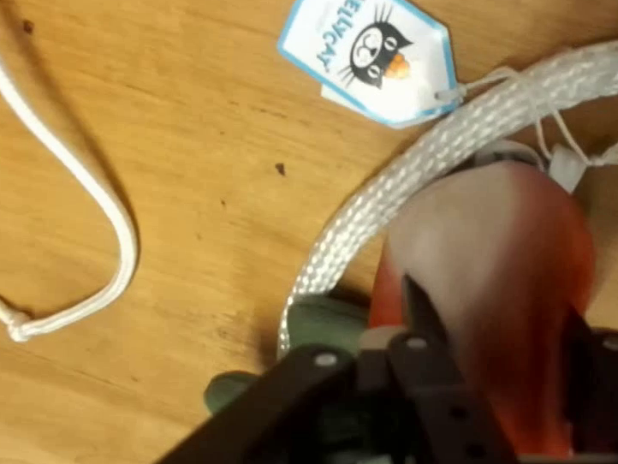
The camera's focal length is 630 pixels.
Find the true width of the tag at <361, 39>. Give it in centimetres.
Roughly 3.5 cm.
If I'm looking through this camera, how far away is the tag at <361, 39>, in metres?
Roughly 0.175 m.
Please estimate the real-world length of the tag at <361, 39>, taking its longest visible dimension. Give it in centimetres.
Roughly 5.3 cm.
